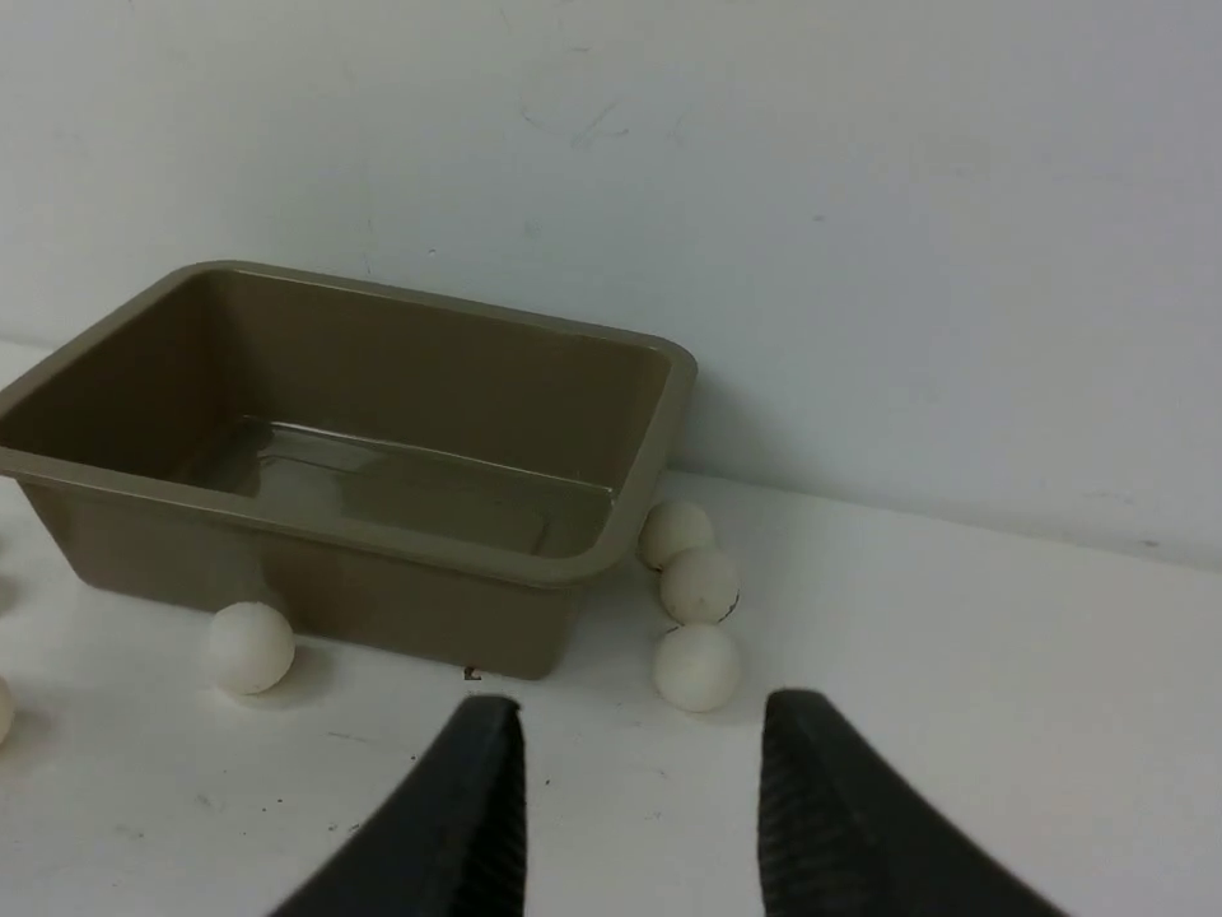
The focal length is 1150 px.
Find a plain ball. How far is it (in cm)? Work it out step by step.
Pixel: (699, 657)
Opposite edges: (696, 624), (696, 712)
Span in pixels = 712 - 624 = 88 px
Physical span ≈ 3.9 cm
Distance from the camera = focal length × physical span / span in pixels = 1150 × 3.9 / 88 = 51.0 cm
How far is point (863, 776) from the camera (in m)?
0.095
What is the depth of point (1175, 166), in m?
0.547
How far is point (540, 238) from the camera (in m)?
0.642
